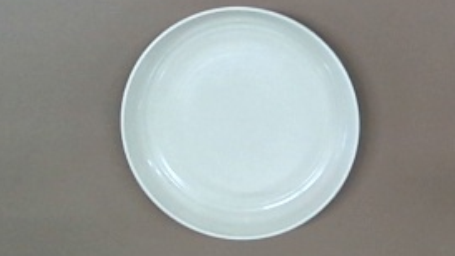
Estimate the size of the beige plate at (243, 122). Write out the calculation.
True span ≈ 20.1 cm
Edge pixels: (120, 123), (359, 123)
Apparent span = 359 - 120 = 239 px
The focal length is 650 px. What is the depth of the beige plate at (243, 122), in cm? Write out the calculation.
Depth = focal length * true span / apparent span = 650 * 20.1 / 239 = 54.7 cm
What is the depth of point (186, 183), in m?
0.561
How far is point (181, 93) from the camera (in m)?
0.552
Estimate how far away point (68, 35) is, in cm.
55.6
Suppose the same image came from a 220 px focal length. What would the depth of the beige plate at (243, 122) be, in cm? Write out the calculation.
Depth = focal length * true span / apparent span = 220 * 20.1 / 239 = 18.5 cm
